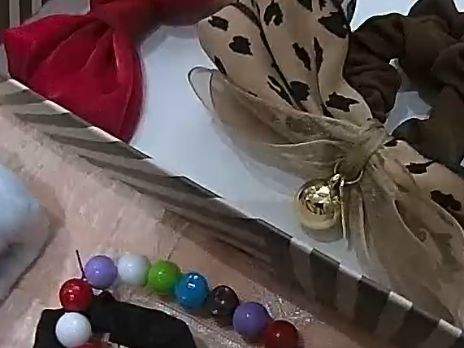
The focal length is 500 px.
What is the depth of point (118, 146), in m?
0.110
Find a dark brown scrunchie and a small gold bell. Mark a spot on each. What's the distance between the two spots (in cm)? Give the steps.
Dark brown scrunchie: at (459, 58), depth ~ 12.8 cm
Small gold bell: at (319, 194), depth ~ 12.9 cm
Offset in the image plane ~ 5.5 cm
Depth offset = 12.9 - 12.8 = 0.1 cm
Distance = sqrt(offset in the image plane**2 + depth offset**2) = sqrt(5.5**2 + 0.1**2) = 5.5 cm
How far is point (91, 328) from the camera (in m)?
0.124
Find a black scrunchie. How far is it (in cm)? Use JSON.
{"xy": [134, 327], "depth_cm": 12.1}
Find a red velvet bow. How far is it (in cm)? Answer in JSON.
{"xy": [80, 63], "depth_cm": 15.1}
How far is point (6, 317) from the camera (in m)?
0.135
